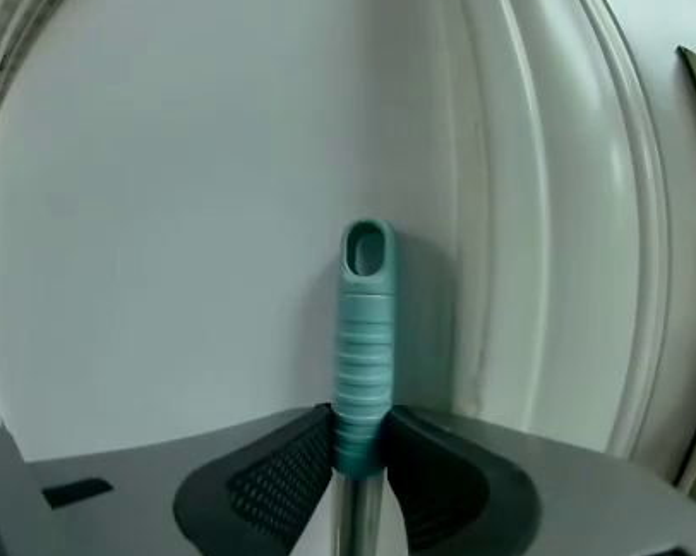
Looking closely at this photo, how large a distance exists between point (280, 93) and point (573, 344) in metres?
0.177

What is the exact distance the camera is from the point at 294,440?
0.074m

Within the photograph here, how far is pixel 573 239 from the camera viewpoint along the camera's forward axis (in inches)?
2.97

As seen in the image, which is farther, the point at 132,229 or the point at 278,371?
the point at 132,229

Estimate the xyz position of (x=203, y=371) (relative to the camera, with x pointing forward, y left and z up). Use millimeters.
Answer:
(130, 81, -52)

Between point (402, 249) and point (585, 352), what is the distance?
0.281 feet

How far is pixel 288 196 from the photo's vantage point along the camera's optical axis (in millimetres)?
118

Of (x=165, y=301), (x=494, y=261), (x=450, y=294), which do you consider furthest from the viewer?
(x=165, y=301)

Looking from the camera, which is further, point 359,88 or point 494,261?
point 359,88

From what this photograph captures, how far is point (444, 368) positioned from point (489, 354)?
0.025 m

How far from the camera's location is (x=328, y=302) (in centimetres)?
11.1

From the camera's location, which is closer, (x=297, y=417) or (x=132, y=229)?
(x=297, y=417)

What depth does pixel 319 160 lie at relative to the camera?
11.4cm

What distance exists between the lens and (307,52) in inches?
4.50

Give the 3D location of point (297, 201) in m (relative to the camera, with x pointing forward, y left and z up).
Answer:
(0.117, 0.024, 0.036)

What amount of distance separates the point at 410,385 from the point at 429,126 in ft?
0.367

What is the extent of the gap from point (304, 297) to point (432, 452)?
3.10 inches

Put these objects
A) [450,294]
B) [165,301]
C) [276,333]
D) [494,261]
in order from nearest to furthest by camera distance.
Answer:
[494,261] → [450,294] → [276,333] → [165,301]

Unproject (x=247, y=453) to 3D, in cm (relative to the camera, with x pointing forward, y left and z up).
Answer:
(6.1, 2.8, -4.9)

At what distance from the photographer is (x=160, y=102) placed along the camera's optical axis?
144 mm

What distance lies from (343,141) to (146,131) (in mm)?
157

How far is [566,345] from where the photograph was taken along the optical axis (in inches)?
3.01

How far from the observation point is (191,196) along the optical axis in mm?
135
